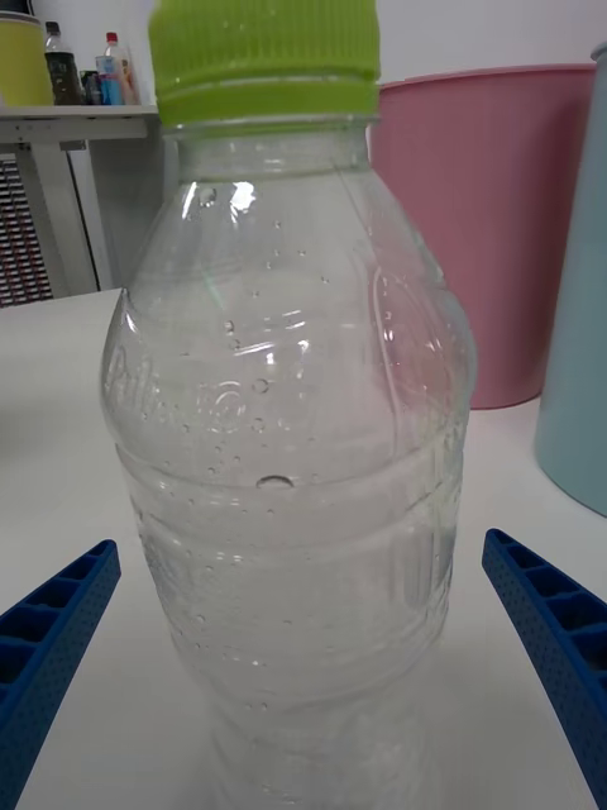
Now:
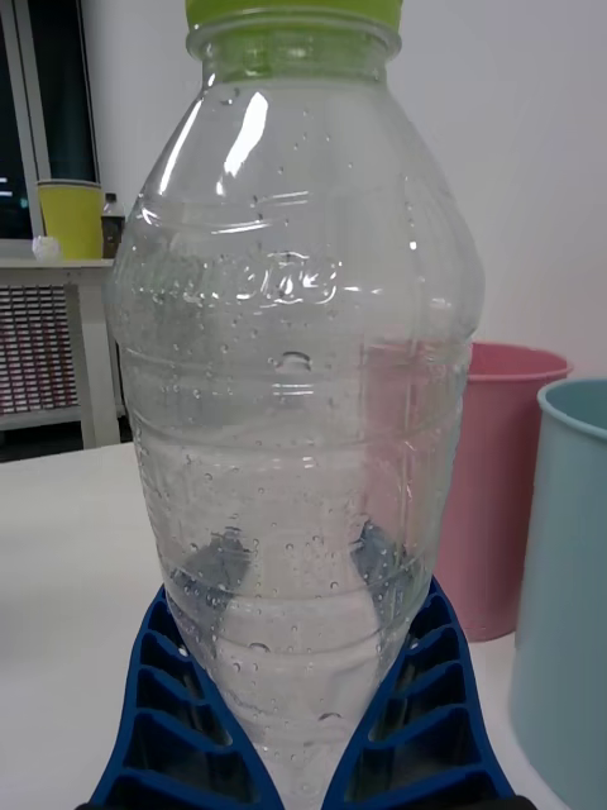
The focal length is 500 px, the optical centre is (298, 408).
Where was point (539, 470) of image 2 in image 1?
[590, 142]
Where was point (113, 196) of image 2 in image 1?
[54, 27]
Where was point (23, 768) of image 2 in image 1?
[31, 528]
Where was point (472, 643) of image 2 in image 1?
[493, 410]
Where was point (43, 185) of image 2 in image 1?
out of view
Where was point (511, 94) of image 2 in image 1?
out of view
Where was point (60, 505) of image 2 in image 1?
[40, 340]
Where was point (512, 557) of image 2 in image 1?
[538, 309]
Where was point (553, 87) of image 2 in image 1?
out of view
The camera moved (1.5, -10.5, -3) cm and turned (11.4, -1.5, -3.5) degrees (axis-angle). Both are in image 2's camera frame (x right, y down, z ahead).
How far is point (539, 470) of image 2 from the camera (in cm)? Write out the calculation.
Match in image 1: (590, 142)
Lens distortion: small
Without the rotation = (590, 142) rotated by (-11.4, 1.5, 3.5) degrees = (596, 273)
Disparity in y = 273 - 470 = -197 px
Pixels from centre = 273 - 408 = -135 px
Depth = (focal length × move down - pixels from centre × move ahead) / disparity = (500 × (-10.5) - (-135) × (-3)) / (-197) = (-5250 - 405) / (-197) = -5655 / (-197) = 28.7 cm
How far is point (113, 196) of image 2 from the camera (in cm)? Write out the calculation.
Match in image 1: (54, 27)
Lens distortion: too large to triangulate
Estimated depth ≈ 144.0 cm
